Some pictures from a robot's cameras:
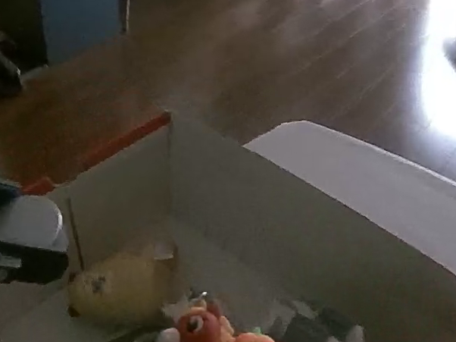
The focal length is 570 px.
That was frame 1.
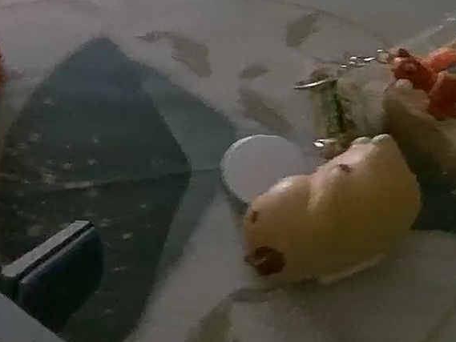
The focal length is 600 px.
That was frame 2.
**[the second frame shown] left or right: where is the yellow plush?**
right

